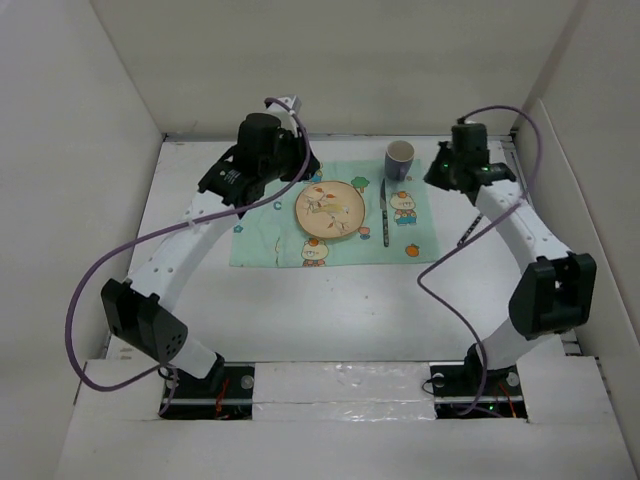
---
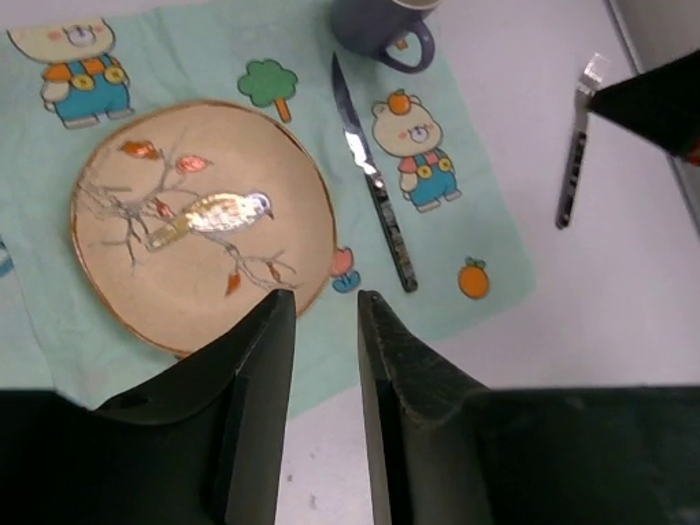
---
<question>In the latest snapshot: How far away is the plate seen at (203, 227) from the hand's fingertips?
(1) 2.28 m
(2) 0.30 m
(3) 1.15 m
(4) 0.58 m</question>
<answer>(2) 0.30 m</answer>
